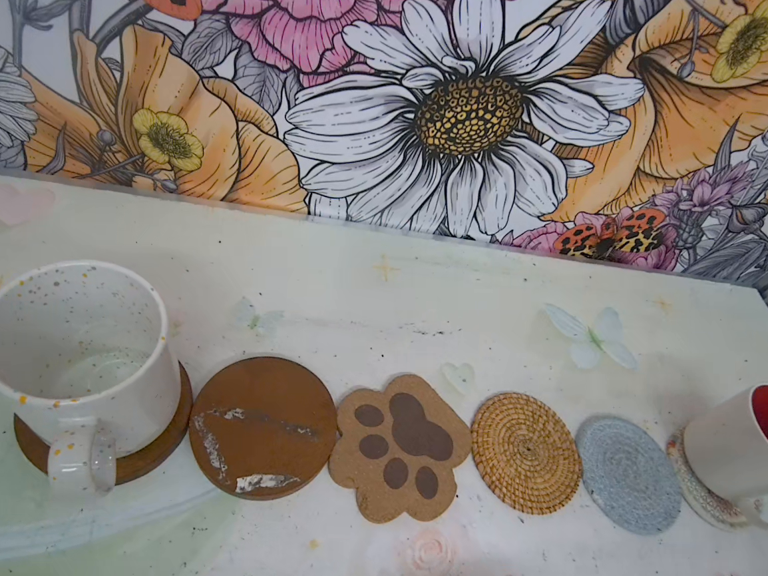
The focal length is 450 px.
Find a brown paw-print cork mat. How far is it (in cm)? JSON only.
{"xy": [403, 448], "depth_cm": 37.3}
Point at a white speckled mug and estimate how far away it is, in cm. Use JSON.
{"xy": [82, 355], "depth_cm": 31.6}
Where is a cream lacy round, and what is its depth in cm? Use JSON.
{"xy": [699, 495], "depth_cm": 43.4}
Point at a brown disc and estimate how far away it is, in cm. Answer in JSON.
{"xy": [156, 451], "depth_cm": 31.3}
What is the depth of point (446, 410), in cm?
40.3
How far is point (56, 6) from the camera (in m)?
0.34
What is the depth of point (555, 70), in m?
0.41
